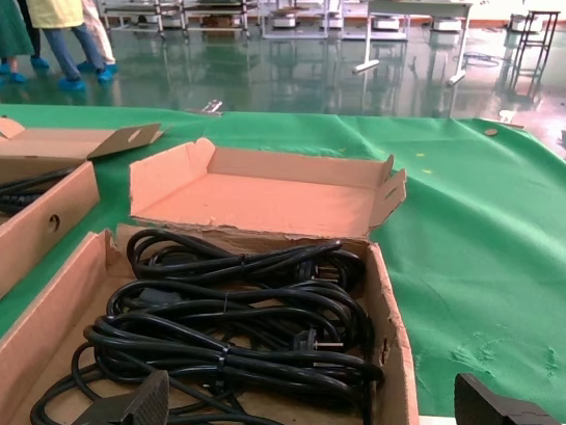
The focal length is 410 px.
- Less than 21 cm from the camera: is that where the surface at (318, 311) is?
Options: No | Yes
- No
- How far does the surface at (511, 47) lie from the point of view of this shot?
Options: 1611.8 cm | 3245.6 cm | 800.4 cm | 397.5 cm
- 397.5 cm
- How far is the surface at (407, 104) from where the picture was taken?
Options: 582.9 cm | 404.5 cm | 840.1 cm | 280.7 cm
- 280.7 cm
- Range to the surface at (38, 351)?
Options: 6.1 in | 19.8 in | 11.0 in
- 11.0 in
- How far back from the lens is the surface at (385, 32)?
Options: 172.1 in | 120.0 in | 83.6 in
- 172.1 in
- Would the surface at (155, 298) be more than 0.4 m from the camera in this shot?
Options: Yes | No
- No
